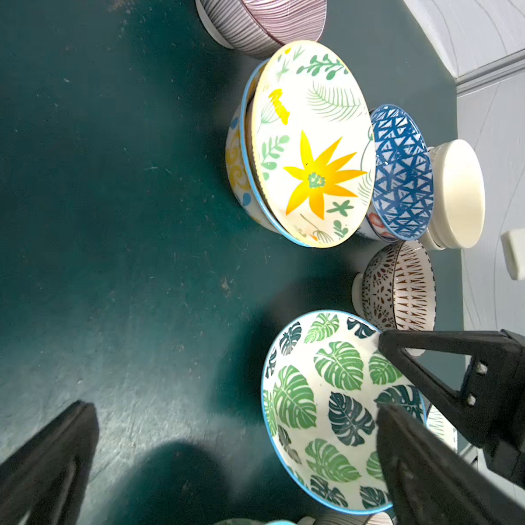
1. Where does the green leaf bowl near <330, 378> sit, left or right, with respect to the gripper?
Right.
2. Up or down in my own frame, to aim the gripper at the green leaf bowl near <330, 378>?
Down.
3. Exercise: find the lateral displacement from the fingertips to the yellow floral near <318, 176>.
64mm to the right.
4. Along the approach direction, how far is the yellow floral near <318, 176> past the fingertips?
173mm.
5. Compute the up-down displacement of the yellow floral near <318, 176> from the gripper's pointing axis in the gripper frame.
35mm up.
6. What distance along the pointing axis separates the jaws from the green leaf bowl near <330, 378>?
107mm.
